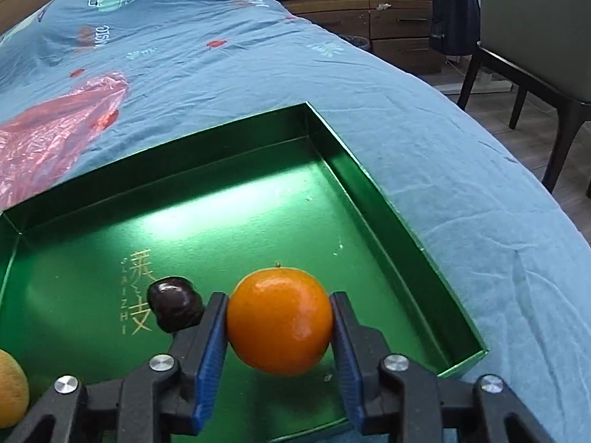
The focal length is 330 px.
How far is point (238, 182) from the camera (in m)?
0.243
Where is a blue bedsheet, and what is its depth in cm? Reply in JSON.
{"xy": [206, 51], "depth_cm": 53.7}
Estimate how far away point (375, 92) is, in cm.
32.2
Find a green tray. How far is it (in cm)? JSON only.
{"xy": [229, 201], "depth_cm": 23.0}
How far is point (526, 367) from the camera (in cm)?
11.1
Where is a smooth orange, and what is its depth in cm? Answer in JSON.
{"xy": [280, 311], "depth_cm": 9.8}
